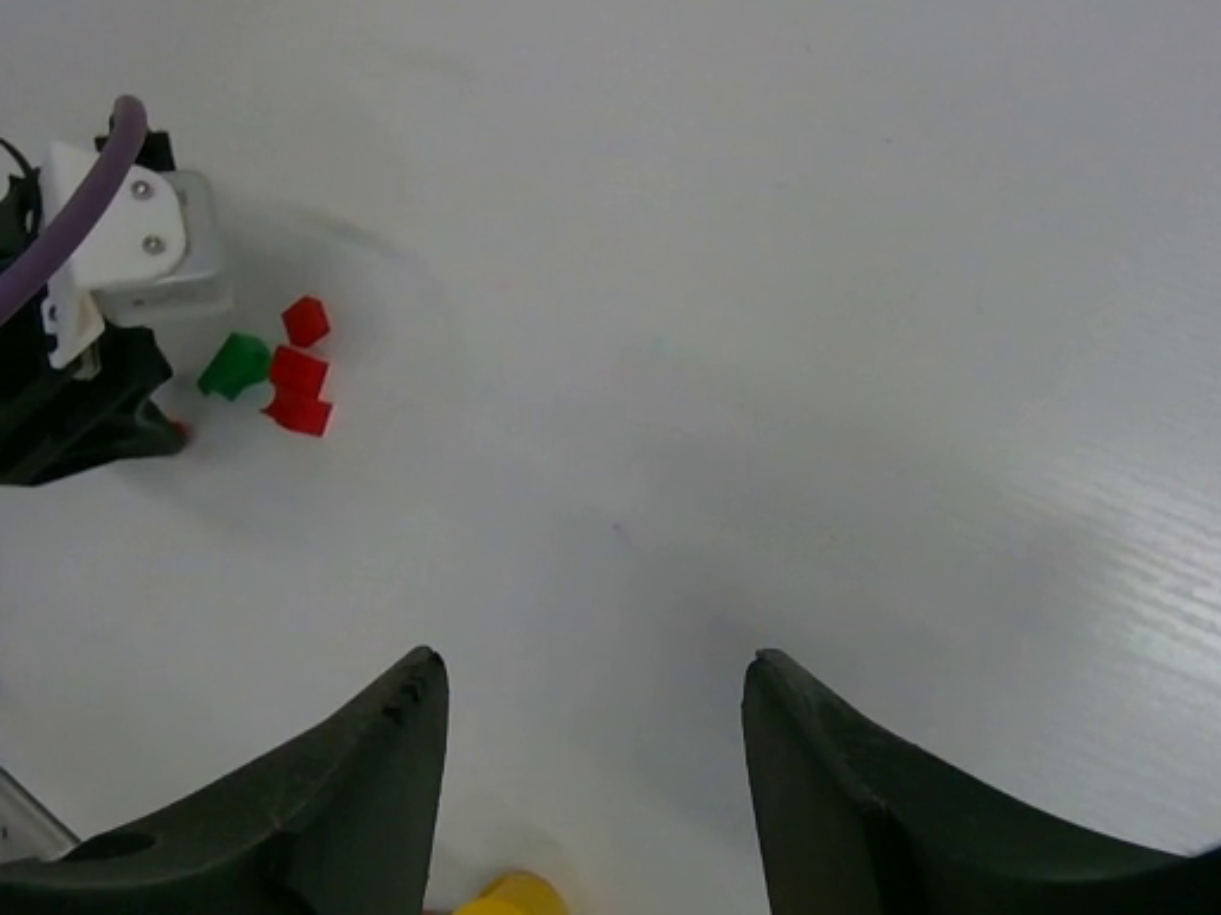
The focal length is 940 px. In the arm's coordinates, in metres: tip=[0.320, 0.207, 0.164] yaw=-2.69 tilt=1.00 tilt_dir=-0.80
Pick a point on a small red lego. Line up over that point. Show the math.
Small red lego: pixel (305, 322)
Where the gripper would land: (835, 635)
Error right in the image ≈ -0.222 m
Error up in the image ≈ 0.133 m
Image right, in the arm's axes = (cos(yaw), sin(yaw)) = (cos(-2.69), sin(-2.69)) = (-0.900, -0.436)
Image up, in the arm's axes = (-sin(yaw), cos(yaw)) = (0.436, -0.900)
Move = error right · image right + error up · image up = -0.222 · (-0.900, -0.436) + 0.133 · (0.436, -0.900) = (0.258, -0.023) m
Target = tip + move = (0.320, 0.207) + (0.258, -0.023) = (0.578, 0.184) m
Length of the move = √(0.258² + (-0.023)²) = 0.259 m
Lined up to begin with (within 0.02 m)? 0.259 ≥ 0.02, so no
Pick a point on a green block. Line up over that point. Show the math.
Green block: pixel (243, 362)
Where the gripper would land: (835, 635)
Error right in the image ≈ -0.252 m
Error up in the image ≈ 0.118 m
Image right, in the arm's axes = (cos(yaw), sin(yaw)) = (cos(-2.69), sin(-2.69)) = (-0.900, -0.436)
Image up, in the arm's axes = (-sin(yaw), cos(yaw)) = (0.436, -0.900)
Move = error right · image right + error up · image up = -0.252 · (-0.900, -0.436) + 0.118 · (0.436, -0.900) = (0.278, 0.004) m
Target = tip + move = (0.320, 0.207) + (0.278, 0.004) = (0.598, 0.211) m
Length of the move = √(0.278² + 0.004²) = 0.278 m
Lined up to begin with (within 0.02 m)? 0.278 ≥ 0.02, so no
